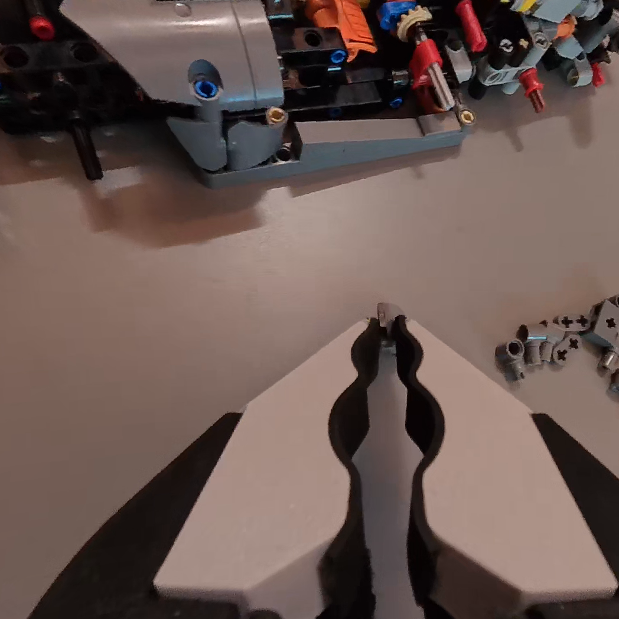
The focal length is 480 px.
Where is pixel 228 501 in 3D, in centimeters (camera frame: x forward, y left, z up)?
(7.5, 1.2, -3.1)

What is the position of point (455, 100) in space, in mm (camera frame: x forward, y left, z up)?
(183, -57, 77)

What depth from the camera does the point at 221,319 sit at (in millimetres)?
160

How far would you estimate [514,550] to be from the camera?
0.198 feet

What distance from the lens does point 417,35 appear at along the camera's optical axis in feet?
0.566

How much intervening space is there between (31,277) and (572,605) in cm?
15.9

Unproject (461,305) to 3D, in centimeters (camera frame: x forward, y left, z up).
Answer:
(17.4, -5.9, 0.1)

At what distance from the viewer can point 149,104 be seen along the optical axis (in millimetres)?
164

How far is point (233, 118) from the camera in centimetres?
15.0

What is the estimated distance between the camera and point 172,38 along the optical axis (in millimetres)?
132

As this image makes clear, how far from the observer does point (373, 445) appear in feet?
0.504

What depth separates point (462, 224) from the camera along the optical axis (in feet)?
0.605

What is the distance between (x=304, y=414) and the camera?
0.093 metres
